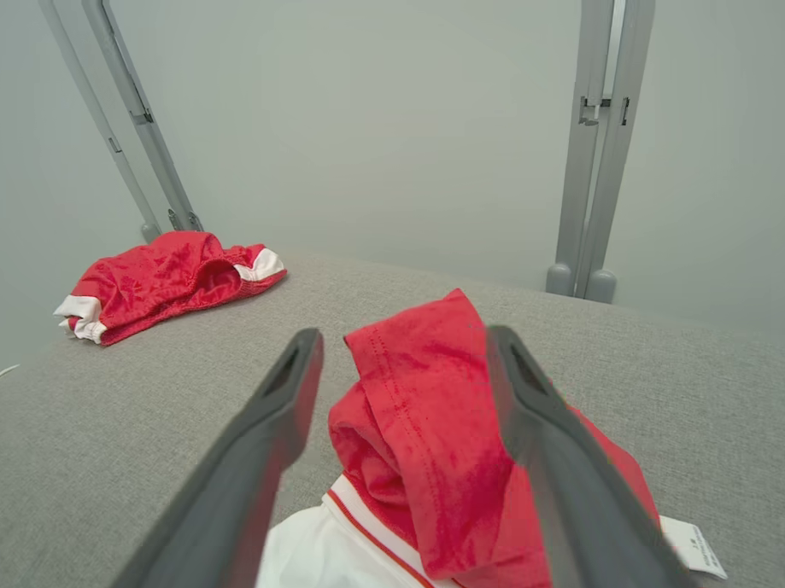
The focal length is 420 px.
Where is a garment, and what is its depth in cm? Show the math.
Location: (178, 276)
Edge pixels: (59, 315), (263, 245)
Apparent span = √((263 − 59)² + (315 − 245)²) = 216 px
True span ≈ 26.1 cm
Depth = focal length × true span ÷ apparent span = 420 × 26.1 ÷ 216 = 50.8 cm
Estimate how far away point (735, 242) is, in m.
0.565
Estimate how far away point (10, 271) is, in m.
0.868
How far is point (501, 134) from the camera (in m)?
0.641
